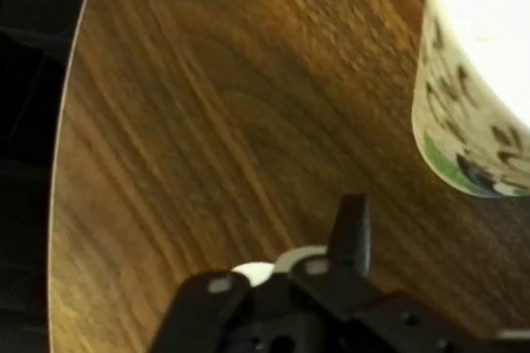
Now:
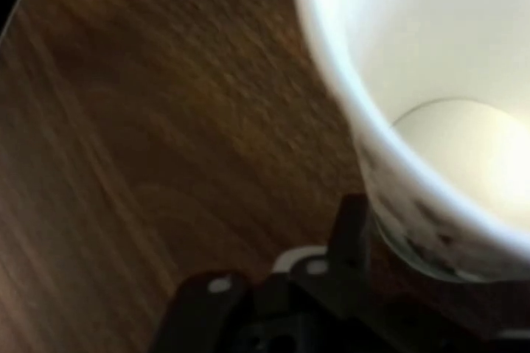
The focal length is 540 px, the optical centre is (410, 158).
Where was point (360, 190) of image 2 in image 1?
[411, 109]
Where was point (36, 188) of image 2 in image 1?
[139, 88]
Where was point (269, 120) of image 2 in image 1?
[335, 43]
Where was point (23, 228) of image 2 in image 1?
[131, 122]
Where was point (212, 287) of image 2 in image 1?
on the gripper
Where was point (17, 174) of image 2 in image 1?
[122, 75]
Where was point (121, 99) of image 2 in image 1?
[208, 15]
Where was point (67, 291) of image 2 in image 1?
[169, 176]
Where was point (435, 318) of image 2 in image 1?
on the gripper
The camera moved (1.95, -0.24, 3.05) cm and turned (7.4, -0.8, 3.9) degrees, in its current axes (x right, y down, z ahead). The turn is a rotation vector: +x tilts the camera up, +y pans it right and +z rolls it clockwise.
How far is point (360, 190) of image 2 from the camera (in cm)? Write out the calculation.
Match in image 1: (411, 109)
Lens distortion: small
With the camera's turn undone = (411, 109) rotated by (-7.4, 0.8, -3.9) degrees = (418, 179)
Shift in x = 418 - 360 = 58 px
Pixels from centre = 418 - 410 = 8 px
Depth = (focal length * move right - pixels from centre * move ahead) / shift = (540 * 1.95 - 8 * 3.05) / 58 = (1053 - 24.4) / 58 = 1028.6 / 58 = 17.7 cm
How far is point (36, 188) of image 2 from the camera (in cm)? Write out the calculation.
Match in image 1: (139, 88)
Lens distortion: small
With the camera's turn undone = (139, 88) rotated by (-7.4, 0.8, -3.9) degrees = (148, 176)
Shift in x = 148 - 36 = 112 px
Pixels from centre = 148 - 410 = -262 px
Depth = (focal length * move right - pixels from centre * move ahead) / shift = (540 * 1.95 - (-262) * 3.05) / 112 = (1053 - (-799.1)) / 112 = 1852.1 / 112 = 16.5 cm
